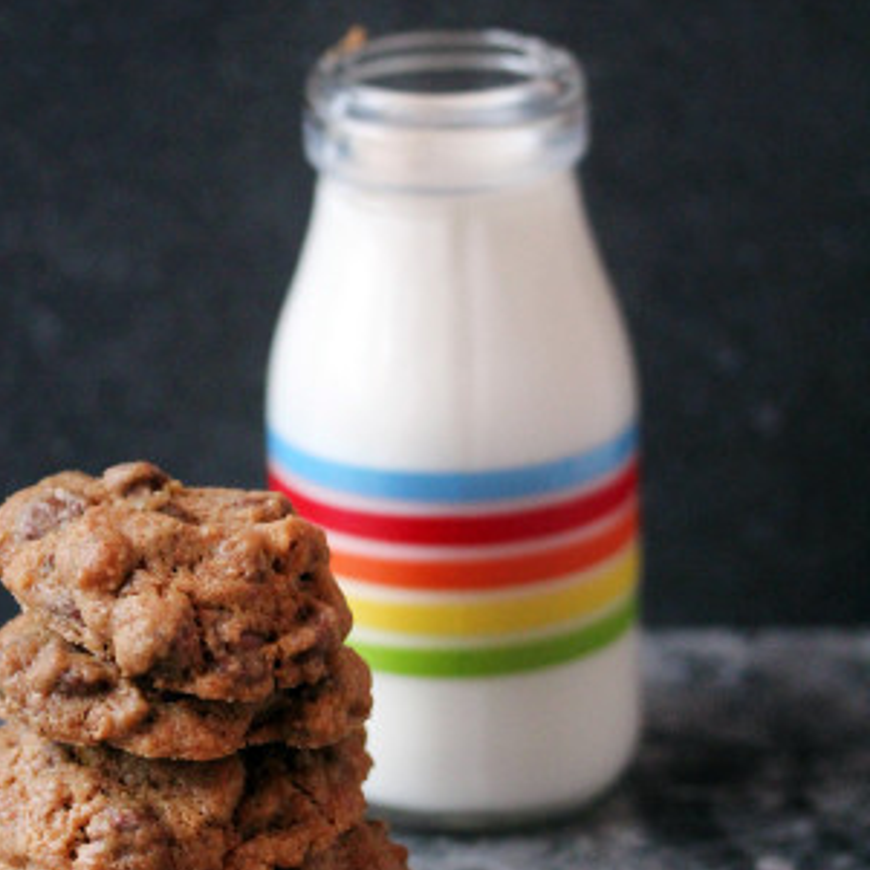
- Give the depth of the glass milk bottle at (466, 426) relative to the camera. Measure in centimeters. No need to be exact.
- 67 centimeters or so.
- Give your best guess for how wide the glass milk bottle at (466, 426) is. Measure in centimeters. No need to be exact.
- roughly 6 centimeters
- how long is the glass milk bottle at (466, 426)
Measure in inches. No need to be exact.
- It measures roughly 5 inches.
